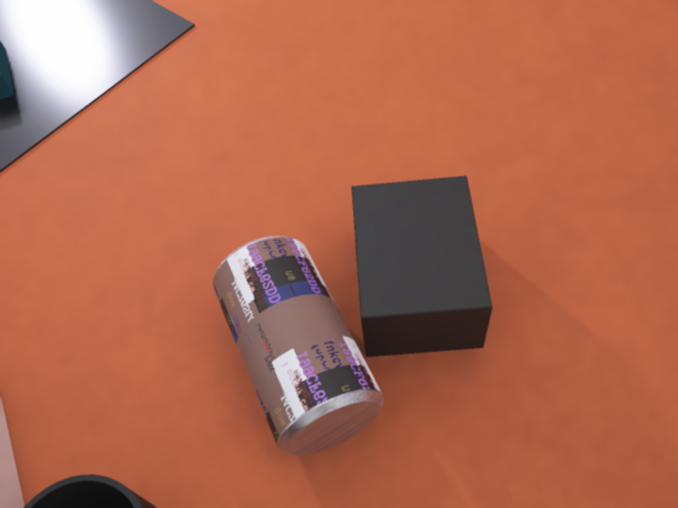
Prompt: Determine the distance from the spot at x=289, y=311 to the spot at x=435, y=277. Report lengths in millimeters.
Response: 89mm

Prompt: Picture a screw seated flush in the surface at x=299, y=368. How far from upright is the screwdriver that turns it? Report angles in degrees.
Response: 8°

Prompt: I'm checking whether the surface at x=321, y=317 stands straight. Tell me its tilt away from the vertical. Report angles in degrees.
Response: 55°

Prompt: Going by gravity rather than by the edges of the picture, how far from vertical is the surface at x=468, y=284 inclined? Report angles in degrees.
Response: 90°

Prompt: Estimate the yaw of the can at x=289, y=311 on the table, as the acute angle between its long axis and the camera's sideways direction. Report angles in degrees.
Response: 66°

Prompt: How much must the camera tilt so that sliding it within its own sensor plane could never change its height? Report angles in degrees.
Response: 33°

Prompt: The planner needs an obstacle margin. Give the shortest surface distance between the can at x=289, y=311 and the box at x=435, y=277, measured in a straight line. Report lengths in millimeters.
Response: 6mm

